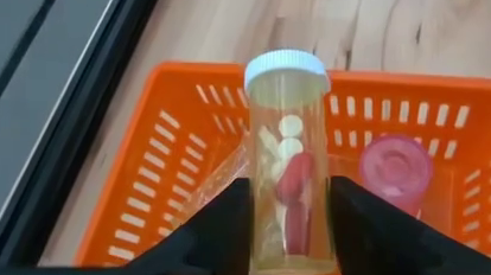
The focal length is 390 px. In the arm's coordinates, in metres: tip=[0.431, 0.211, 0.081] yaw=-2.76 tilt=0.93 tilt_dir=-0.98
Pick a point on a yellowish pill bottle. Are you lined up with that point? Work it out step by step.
Yellowish pill bottle: pixel (288, 148)
Where the gripper would land, going straight down: (295, 195)
Gap right in the image ≈ 0.002 m
Gap up in the image ≈ 0.006 m
Image right, in the arm's axes = (cos(yaw), sin(yaw)) = (cos(-2.76), sin(-2.76)) = (-0.928, -0.372)
Image up, in the arm's axes = (-sin(yaw), cos(yaw)) = (0.372, -0.928)
Move = gap right × image right + gap up × image up = 0.002 × (-0.928, -0.372) + 0.006 × (0.372, -0.928) = (0.000, -0.006) m
Target = tip + move = (0.431, 0.211) + (0.000, -0.006) = (0.431, 0.205) m
Length of the move = √(0.000² + (-0.006)²) = 0.006 m
Lined up (within 0.02 m)? 0.006 < 0.02, so yes
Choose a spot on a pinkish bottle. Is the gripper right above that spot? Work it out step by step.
Pinkish bottle: pixel (397, 165)
Where the gripper would land, going straight down: (295, 195)
Gap right in the image ≈ 0.031 m
Gap up in the image ≈ 0.012 m
Image right, in the arm's axes = (cos(yaw), sin(yaw)) = (cos(-2.76), sin(-2.76)) = (-0.928, -0.372)
Image up, in the arm's axes = (-sin(yaw), cos(yaw)) = (0.372, -0.928)
Move = gap right × image right + gap up × image up = 0.031 × (-0.928, -0.372) + 0.012 × (0.372, -0.928) = (-0.024, -0.023) m
Target = tip + move = (0.431, 0.211) + (-0.024, -0.023) = (0.407, 0.188) m
Length of the move = √((-0.024)² + (-0.023)²) = 0.033 m
Lined up (within 0.02 m)? 0.033 ≥ 0.02, so no
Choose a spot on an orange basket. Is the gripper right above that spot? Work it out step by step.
Orange basket: pixel (471, 100)
Where the gripper would land, going straight down: (295, 195)
Gap right in the image ≈ 0.060 m
Gap up in the image ≈ 0.037 m
Image right, in the arm's axes = (cos(yaw), sin(yaw)) = (cos(-2.76), sin(-2.76)) = (-0.928, -0.372)
Image up, in the arm's axes = (-sin(yaw), cos(yaw)) = (0.372, -0.928)
Move = gap right × image right + gap up × image up = 0.060 × (-0.928, -0.372) + 0.037 × (0.372, -0.928) = (-0.042, -0.057) m
Target = tip + move = (0.431, 0.211) + (-0.042, -0.057) = (0.389, 0.154) m
Length of the move = √((-0.042)² + (-0.057)²) = 0.071 m
Lined up (within 0.02 m)? 0.071 ≥ 0.02, so no
